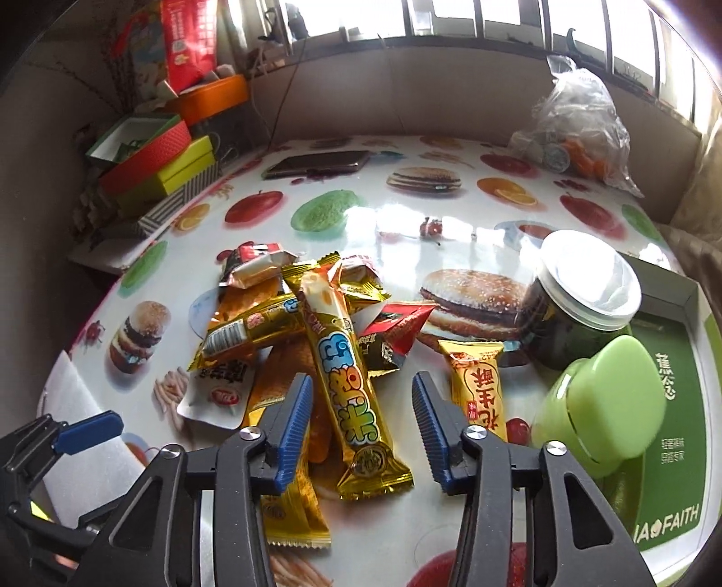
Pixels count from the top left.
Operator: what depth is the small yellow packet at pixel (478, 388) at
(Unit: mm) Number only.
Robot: 123
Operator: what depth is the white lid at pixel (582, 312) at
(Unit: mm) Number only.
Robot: 101
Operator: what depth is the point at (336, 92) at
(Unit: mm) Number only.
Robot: 463
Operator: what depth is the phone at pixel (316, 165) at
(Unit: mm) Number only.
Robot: 380
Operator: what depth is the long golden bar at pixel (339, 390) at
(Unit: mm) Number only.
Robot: 125
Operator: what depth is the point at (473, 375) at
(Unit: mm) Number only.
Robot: 128
